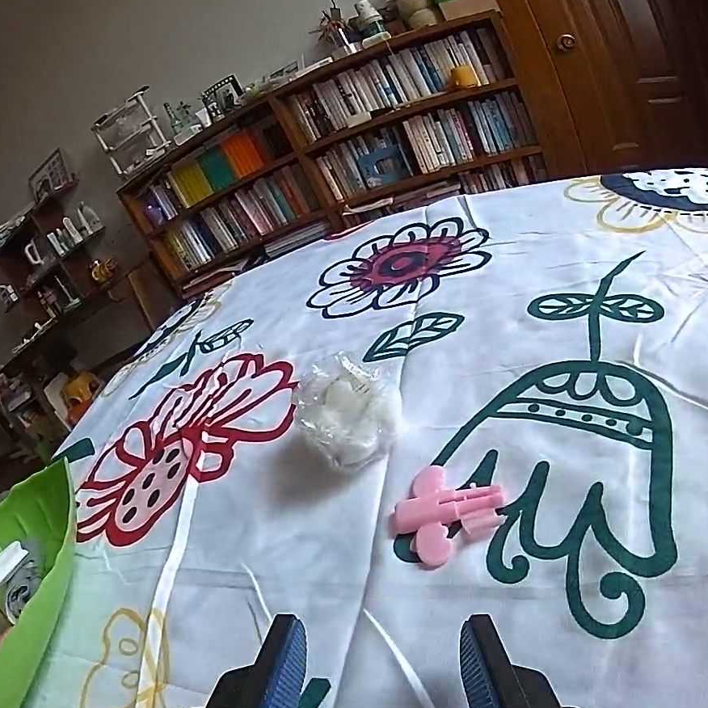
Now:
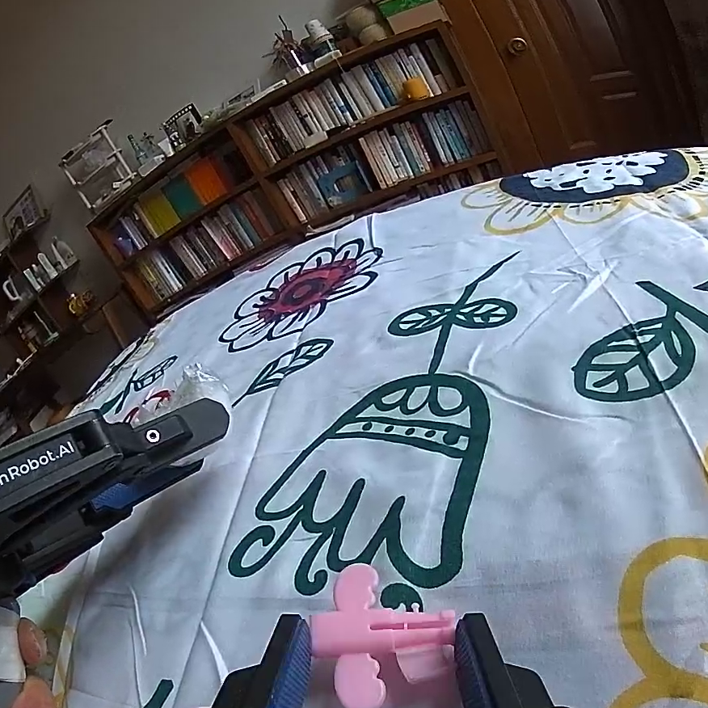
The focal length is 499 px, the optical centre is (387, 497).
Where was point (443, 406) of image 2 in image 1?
[616, 396]
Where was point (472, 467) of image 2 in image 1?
[664, 460]
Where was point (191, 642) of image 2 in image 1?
[349, 631]
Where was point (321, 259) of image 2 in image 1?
[414, 233]
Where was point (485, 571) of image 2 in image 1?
[700, 561]
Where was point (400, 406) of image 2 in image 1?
[567, 391]
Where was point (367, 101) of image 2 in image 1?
[413, 85]
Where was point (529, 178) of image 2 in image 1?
[631, 179]
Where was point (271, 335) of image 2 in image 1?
[377, 305]
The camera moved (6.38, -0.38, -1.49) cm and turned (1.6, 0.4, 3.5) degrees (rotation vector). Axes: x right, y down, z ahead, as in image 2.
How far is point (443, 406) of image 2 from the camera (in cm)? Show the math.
Same point in image 1: (616, 396)
Lens distortion: too large to triangulate
Depth by eye ≈ 19.3 cm
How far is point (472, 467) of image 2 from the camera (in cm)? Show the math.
Same point in image 1: (664, 460)
Lens distortion: too large to triangulate
Depth by eye ≈ 16.6 cm
